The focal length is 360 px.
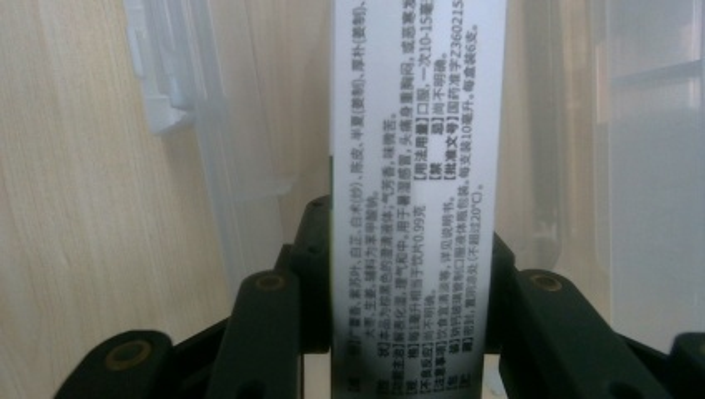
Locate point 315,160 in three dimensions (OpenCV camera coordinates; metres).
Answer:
(-0.022, -0.023, 0.213)

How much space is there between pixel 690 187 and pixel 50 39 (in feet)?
1.30

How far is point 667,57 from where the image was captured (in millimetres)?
224

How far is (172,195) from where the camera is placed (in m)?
0.21

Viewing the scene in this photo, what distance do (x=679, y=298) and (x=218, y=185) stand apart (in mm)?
325

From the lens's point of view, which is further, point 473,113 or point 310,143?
point 310,143

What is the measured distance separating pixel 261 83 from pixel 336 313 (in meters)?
0.17

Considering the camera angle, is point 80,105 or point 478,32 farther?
point 80,105

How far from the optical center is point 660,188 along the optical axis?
24.1 cm

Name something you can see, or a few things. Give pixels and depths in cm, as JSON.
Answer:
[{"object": "carton", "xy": [416, 167], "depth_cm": 6.6}]

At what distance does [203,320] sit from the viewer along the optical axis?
22.4 cm

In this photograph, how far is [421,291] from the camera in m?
0.07

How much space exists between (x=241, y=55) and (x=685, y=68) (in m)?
0.27

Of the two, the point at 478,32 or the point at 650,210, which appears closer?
the point at 478,32

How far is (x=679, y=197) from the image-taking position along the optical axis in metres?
0.24

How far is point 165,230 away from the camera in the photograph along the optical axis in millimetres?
212

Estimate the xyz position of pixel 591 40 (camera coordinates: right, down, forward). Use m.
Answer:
(0.145, -0.096, 0.218)

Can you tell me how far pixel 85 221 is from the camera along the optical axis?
8.14 inches
